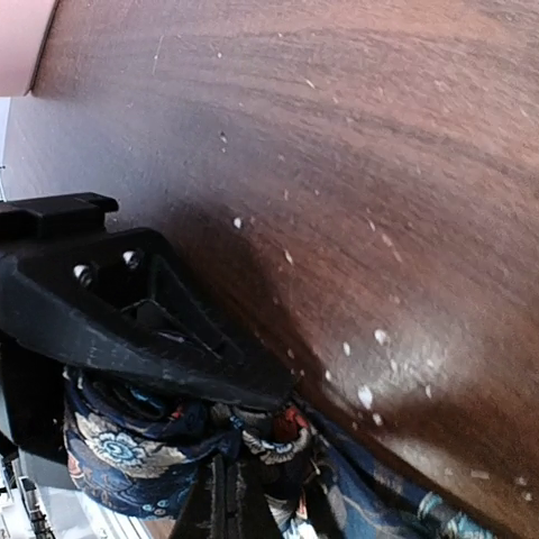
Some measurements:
- pre-approach TCP alignment for the patterned fabric at 138,446: 2 centimeters left / 1 centimeter up.
